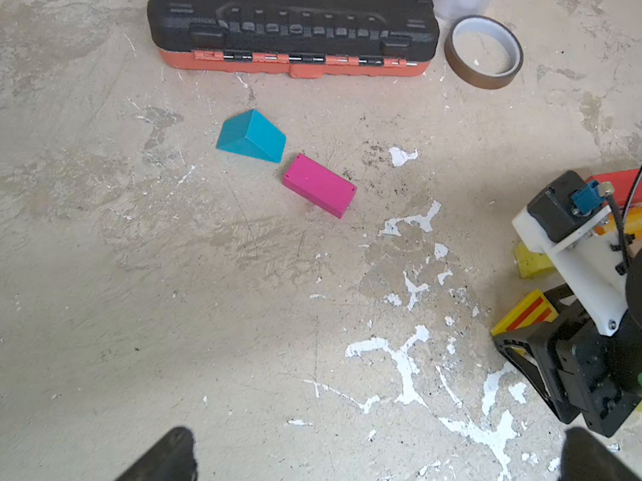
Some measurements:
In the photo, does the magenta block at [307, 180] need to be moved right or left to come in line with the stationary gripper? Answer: right
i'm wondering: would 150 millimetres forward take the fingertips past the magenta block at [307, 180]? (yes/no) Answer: no
